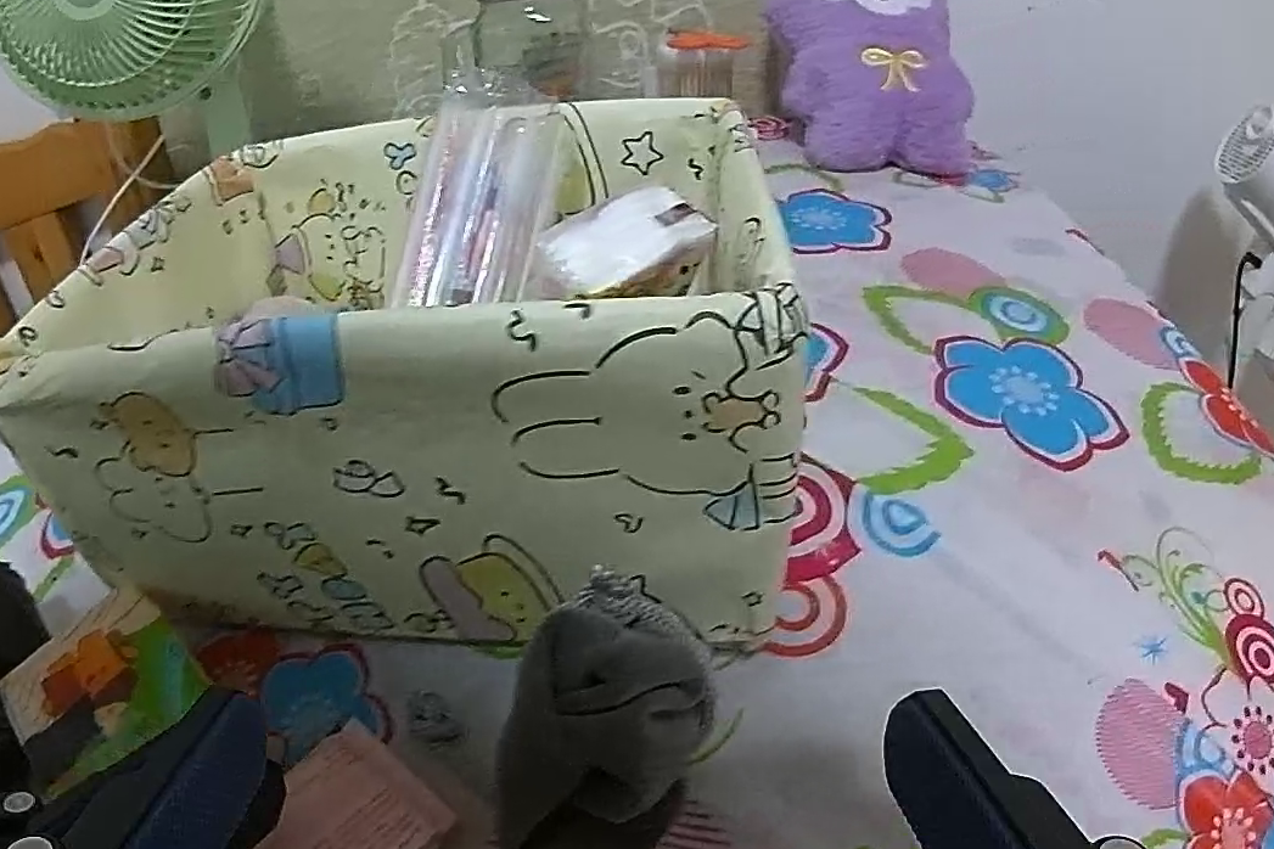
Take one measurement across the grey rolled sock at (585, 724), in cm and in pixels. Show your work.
Real size ≈ 3.3 cm
Opposite edges: (511, 706), (700, 754)
Size in pixels = √((700 − 511)² + (754 − 706)²) = 195 px
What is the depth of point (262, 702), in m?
0.184
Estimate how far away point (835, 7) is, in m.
0.405
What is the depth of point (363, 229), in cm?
26.4
